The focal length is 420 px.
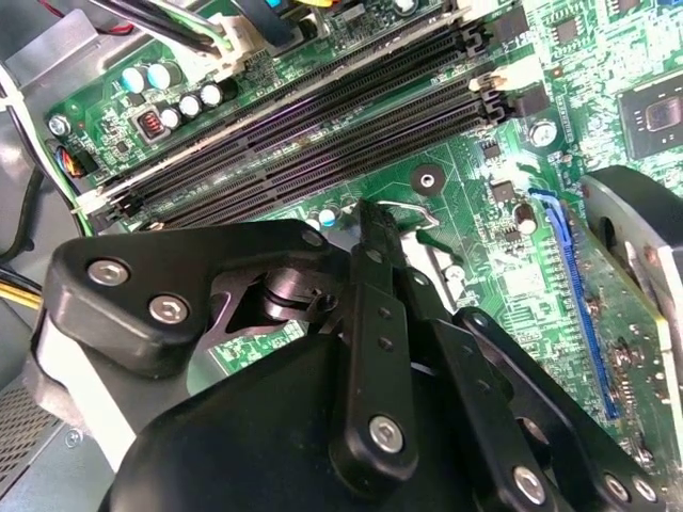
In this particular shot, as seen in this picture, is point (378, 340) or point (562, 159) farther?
point (562, 159)

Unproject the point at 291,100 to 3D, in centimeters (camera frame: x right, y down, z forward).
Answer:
(-1.5, -4.8, 13.4)

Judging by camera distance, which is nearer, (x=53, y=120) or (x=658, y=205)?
(x=658, y=205)

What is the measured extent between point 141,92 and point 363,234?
0.311 feet

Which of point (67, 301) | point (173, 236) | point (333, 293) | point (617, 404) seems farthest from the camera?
point (617, 404)

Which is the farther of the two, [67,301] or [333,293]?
[333,293]

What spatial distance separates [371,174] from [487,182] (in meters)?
0.04

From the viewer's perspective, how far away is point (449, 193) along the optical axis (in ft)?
0.49

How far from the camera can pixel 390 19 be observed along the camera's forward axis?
0.12m

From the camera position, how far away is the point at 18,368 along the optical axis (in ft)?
0.79

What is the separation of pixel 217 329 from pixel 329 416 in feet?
0.17

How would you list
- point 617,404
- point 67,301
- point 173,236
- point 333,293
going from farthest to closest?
1. point 617,404
2. point 333,293
3. point 173,236
4. point 67,301

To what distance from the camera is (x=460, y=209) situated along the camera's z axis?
151 millimetres

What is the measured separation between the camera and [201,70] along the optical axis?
0.395 ft

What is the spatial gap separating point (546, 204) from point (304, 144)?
0.273 feet

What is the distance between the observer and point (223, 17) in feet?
0.37

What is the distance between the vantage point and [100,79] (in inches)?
5.89

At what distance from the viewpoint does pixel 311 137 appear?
147 mm

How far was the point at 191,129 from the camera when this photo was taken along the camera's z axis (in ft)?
0.50

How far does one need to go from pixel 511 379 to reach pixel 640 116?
9.0cm

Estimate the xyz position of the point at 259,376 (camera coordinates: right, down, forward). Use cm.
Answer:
(-1.4, 2.1, 7.3)

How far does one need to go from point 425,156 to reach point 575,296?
7.4 centimetres

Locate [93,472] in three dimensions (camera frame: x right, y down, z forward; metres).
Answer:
(-0.086, 0.076, 0.145)
